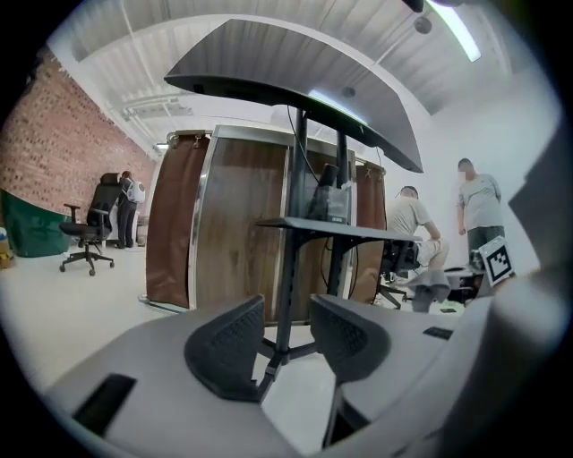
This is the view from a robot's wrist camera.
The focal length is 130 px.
I'd like to know the distance between the spot at column 225, row 240 and the spot at column 322, row 254. (Unit: inches) Answer in a sentence.

Measured point to point, the spot at column 225, row 240 and the spot at column 322, row 254 are 17.8 inches apart.

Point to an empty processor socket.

There isn't an empty processor socket in this view.

